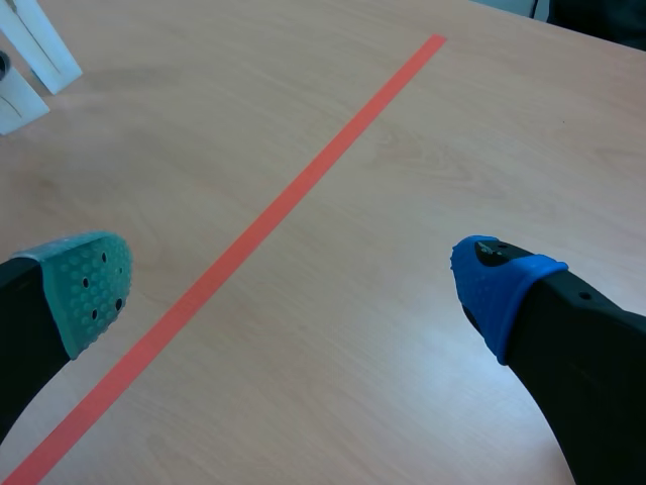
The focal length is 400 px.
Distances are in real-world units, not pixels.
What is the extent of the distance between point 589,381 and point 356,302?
0.254m

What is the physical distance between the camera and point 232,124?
431mm

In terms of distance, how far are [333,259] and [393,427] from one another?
139 millimetres

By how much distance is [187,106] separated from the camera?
448 millimetres

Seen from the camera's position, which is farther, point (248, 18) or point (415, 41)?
point (248, 18)

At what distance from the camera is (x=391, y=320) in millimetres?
312

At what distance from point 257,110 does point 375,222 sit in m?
0.196

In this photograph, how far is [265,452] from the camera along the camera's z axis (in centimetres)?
26.7

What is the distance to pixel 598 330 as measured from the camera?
6.6 cm

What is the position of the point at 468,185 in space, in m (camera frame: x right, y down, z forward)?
(0.134, -0.053, 0.378)

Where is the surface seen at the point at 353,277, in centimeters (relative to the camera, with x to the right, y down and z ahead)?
(2.0, 3.1, 33.2)

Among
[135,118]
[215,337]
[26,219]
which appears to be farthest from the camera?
[135,118]

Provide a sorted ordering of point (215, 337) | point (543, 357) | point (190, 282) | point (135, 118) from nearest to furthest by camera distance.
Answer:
point (543, 357), point (215, 337), point (190, 282), point (135, 118)

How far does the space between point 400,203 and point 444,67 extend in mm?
213

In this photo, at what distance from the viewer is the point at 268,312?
1.044ft

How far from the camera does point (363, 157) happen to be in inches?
15.73

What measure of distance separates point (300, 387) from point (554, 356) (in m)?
0.236

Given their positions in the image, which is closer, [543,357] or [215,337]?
[543,357]

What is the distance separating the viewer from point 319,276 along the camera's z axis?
1.093 feet

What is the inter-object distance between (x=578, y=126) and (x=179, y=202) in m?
0.418

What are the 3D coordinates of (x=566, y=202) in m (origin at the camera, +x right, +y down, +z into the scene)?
(0.221, -0.035, 0.365)

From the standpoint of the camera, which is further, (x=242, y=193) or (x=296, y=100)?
(x=296, y=100)

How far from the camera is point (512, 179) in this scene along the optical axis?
0.380m
